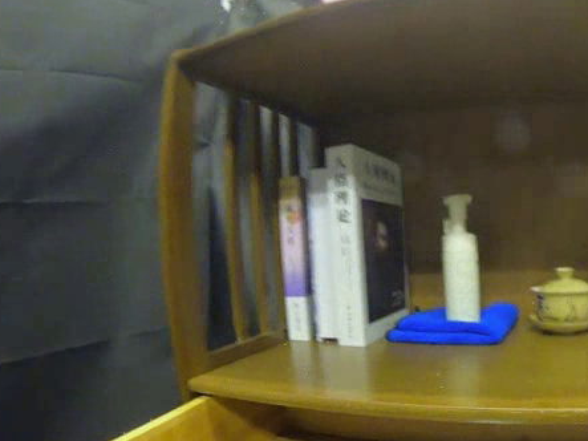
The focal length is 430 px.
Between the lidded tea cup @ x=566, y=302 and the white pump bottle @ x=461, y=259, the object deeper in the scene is the white pump bottle.
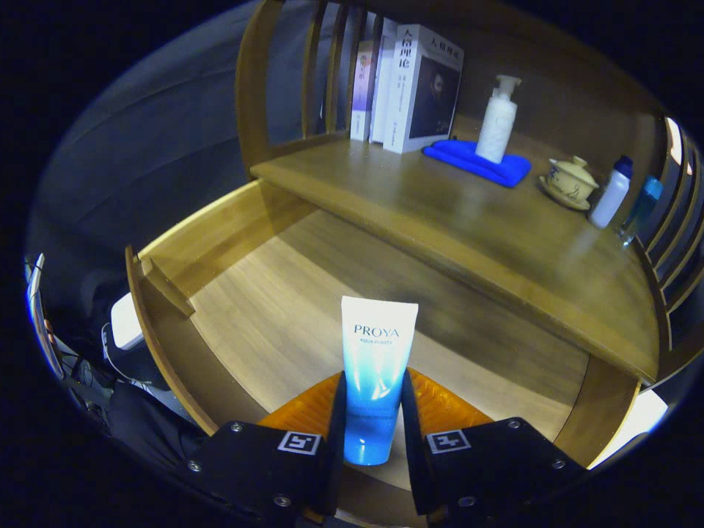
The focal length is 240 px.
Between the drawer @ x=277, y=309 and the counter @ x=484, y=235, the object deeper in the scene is the drawer.
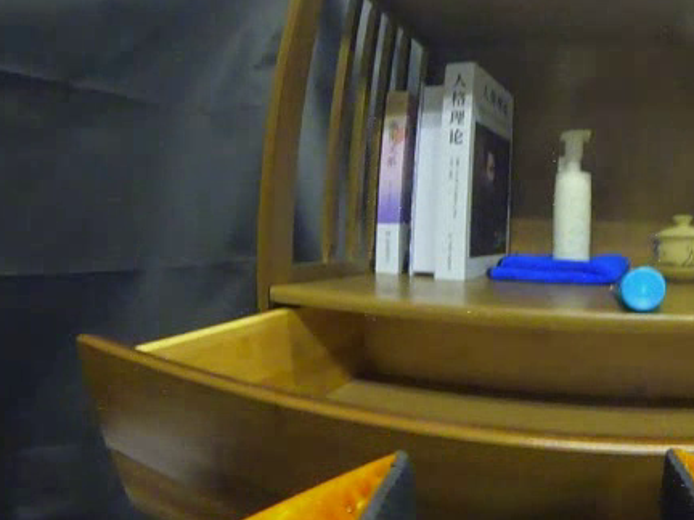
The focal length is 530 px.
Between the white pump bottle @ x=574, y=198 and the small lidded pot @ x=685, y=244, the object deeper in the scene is the white pump bottle.
